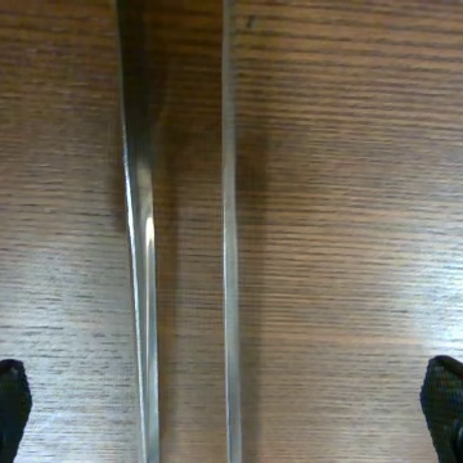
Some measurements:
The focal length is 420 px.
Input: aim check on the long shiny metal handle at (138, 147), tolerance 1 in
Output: no
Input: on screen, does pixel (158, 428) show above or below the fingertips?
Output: below
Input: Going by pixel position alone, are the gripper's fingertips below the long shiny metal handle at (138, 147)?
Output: yes
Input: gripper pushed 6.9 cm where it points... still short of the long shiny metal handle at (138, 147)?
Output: no
